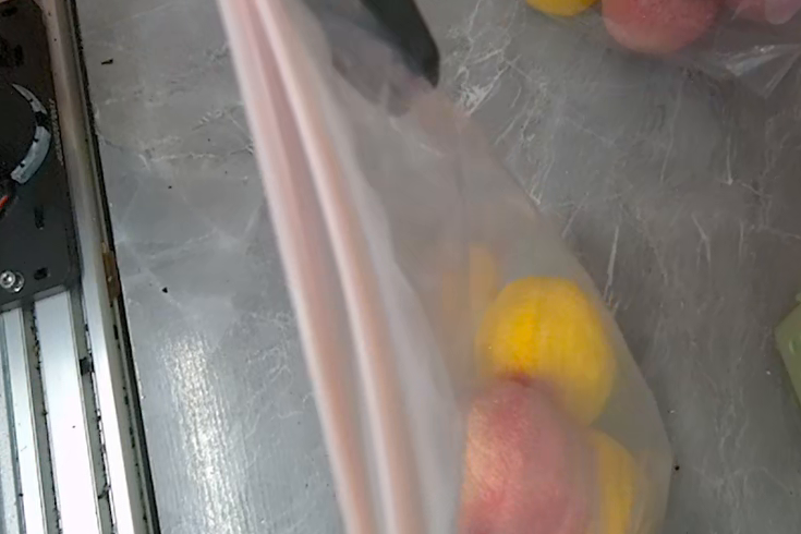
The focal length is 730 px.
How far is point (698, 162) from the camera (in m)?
0.410
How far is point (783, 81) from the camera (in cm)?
41.7
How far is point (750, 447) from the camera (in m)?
0.365
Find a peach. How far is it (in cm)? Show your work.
Location: (657, 8)
Endpoints: (601, 0), (716, 7)
Size in the image = √((716 - 601)² + (7 - 0)²) = 115 px
Actual size ≈ 5.9 cm
Depth = focal length · actual size / size in the image = 730 · 5.9 / 115 = 37.5 cm
